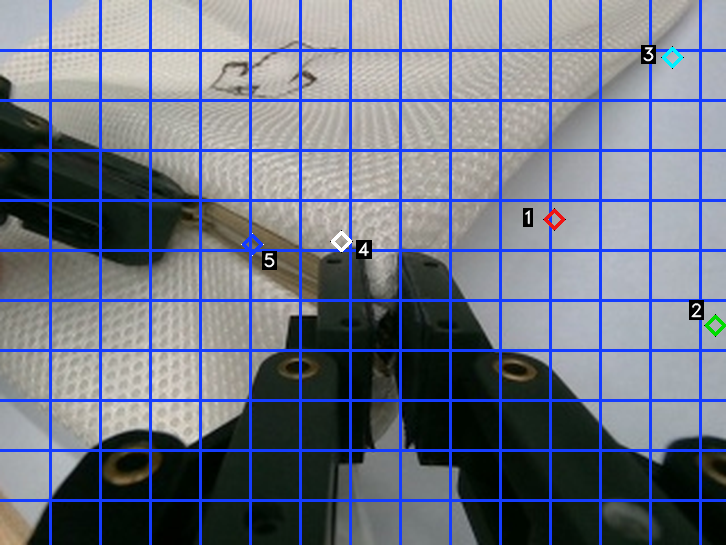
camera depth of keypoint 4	110 millimetres
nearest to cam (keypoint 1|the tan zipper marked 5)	the tan zipper marked 5
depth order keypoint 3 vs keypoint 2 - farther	keypoint 3
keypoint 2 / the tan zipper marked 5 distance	145 millimetres
